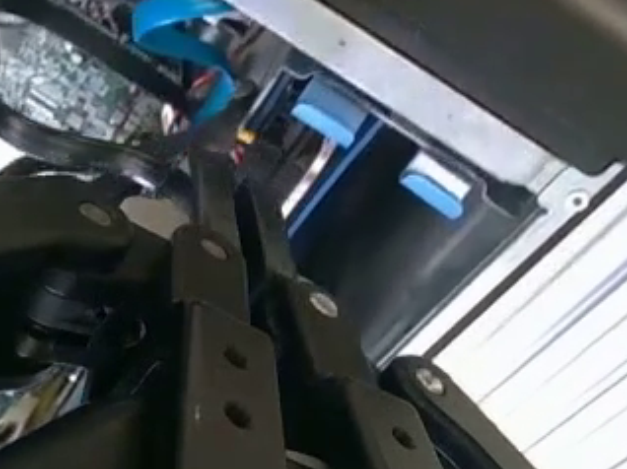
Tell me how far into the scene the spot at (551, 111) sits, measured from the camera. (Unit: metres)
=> 0.169 m
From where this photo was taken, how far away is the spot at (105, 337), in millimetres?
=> 108 mm
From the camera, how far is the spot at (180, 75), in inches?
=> 13.3 in
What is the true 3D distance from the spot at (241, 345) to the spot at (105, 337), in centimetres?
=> 2.3 cm
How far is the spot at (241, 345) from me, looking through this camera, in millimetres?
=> 97 mm
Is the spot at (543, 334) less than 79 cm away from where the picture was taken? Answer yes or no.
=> Yes
